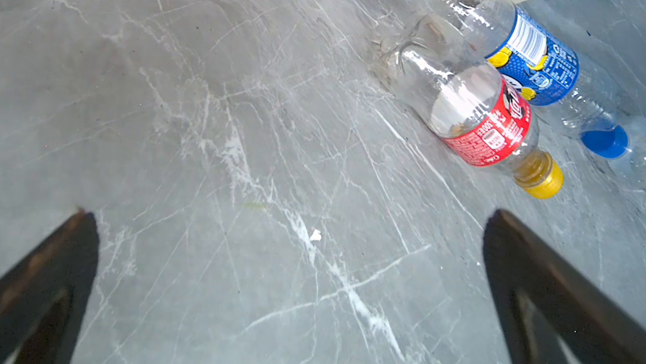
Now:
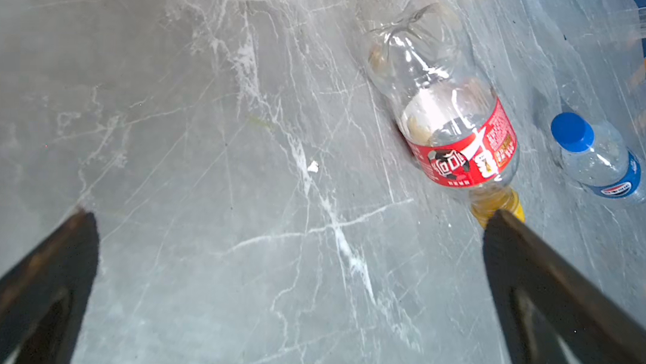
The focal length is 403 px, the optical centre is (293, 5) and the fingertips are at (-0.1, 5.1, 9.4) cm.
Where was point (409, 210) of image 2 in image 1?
[428, 256]
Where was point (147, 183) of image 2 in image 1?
[156, 284]
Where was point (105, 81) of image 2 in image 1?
[109, 202]
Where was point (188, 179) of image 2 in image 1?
[194, 272]
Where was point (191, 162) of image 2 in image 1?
[194, 257]
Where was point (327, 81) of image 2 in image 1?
[318, 150]
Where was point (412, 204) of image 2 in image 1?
[430, 250]
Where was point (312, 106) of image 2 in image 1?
[306, 178]
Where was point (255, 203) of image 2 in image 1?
[261, 282]
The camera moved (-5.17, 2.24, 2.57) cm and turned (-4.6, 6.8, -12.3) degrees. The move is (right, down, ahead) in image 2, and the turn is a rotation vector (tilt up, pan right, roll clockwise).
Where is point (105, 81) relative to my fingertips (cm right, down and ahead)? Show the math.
Match in image 1: (109, 202)
Lens distortion: small
Without the rotation = (109, 202) rotated by (4.6, -6.8, 12.3) degrees = (18, 126)
Disparity in x = 18 − 105 = -87 px
Pixels from centre = 18 − 293 = -275 px
Depth = (focal length × move right − pixels from centre × move ahead) / disparity = (403 × (-5.17) − (-275) × 2.57) / (-87) = (-2083.51 − (-706.75)) / (-87) = -1376.76 / (-87) = 15.8 cm
Right of the camera ≈ -7.3 cm
Down from the camera ≈ 2.8 cm
Offset = (right, down, depth) − fingertips = (-7.3, 2.8, 15.8) − (-0.1, 5.1, 9.4) = (-7.2, -2.3, 6.4) cm
Between the fingers? no
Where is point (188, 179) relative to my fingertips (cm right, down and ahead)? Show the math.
Match in image 1: (194, 272)
Lens distortion: small
Without the rotation = (194, 272) rotated by (4.6, -6.8, 12.3) degrees = (96, 207)
Disparity in x = 96 − 188 = -92 px
Pixels from centre = 96 − 293 = -197 px
Depth = (focal length × move right − pixels from centre × move ahead) / disparity = (403 × (-5.17) − (-197) × 2.57) / (-92) = (-2083.51 − (-506.29)) / (-92) = -1577.22 / (-92) = 17.1 cm
Right of the camera ≈ -4.4 cm
Down from the camera ≈ 6.9 cm
Offset = (right, down, depth) − fingertips = (-4.4, 6.9, 17.1) − (-0.1, 5.1, 9.4) = (-4.3, 1.8, 7.7) cm
Between the fingers? no
